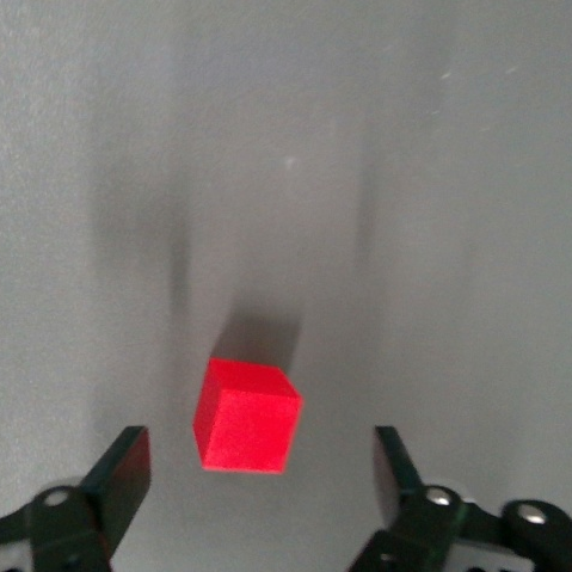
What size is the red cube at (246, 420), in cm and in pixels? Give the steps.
Physical size ≈ 4.5 cm
Endpoints: (239, 471), (254, 365)
Size in the image = √((254 - 239)² + (471 - 365)²) = 107 px
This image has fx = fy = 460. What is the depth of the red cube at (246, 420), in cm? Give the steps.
Depth = focal length × physical size / size in the image = 460 × 4.5 / 107 = 19.3 cm
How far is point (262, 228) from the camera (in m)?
0.203
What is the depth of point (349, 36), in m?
0.197
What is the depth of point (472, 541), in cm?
10.0
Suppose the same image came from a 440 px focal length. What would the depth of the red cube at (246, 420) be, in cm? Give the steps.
Depth = focal length × physical size / size in the image = 440 × 4.5 / 107 = 18.5 cm
